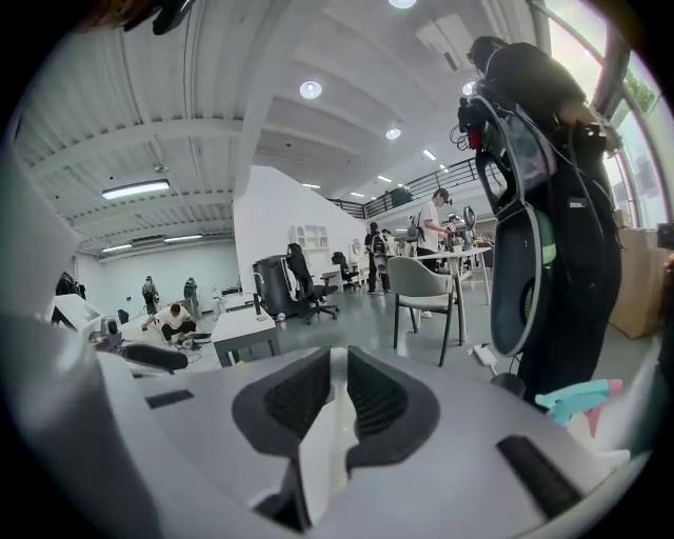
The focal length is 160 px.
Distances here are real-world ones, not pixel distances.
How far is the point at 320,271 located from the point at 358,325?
8.330 feet

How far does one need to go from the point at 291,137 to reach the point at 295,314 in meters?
6.57

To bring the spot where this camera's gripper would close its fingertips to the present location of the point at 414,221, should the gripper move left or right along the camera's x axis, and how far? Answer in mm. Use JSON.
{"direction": "right", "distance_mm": 1019}

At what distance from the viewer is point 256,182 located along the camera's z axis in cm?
329.9

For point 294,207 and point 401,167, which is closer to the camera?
point 294,207

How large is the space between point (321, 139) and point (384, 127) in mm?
2635

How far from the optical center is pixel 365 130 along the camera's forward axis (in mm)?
5202

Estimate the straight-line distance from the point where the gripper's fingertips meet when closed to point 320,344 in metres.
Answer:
1.63

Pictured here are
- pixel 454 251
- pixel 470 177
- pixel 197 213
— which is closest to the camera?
pixel 454 251

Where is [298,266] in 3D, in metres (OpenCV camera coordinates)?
(-0.592, -0.043, 2.132)

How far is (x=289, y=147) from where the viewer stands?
218.91 inches

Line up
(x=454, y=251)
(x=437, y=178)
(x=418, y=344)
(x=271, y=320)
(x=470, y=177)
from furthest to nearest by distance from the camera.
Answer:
(x=437, y=178) → (x=470, y=177) → (x=454, y=251) → (x=418, y=344) → (x=271, y=320)

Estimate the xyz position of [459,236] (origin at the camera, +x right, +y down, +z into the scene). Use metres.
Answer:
(1.264, -0.362, 1.458)

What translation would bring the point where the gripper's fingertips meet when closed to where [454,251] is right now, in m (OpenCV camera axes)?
(1.157, -0.247, 1.314)

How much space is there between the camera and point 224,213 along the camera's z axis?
148.43 inches

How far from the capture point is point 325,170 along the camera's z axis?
745.2 cm

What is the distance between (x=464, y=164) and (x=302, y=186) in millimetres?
5447

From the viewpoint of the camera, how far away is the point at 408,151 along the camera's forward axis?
5.11 metres

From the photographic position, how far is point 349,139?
5711mm

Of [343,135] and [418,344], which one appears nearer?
[418,344]

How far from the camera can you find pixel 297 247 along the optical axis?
2133 millimetres

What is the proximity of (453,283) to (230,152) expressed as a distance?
308.2cm

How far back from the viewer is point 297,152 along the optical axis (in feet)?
19.44

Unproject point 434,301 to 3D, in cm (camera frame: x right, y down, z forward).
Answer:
(66.1, 22.6, 103.0)

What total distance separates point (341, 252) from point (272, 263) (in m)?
2.67

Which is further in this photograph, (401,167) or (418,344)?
(401,167)

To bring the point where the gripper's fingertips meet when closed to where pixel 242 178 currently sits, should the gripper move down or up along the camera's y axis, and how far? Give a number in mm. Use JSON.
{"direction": "up", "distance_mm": 1526}
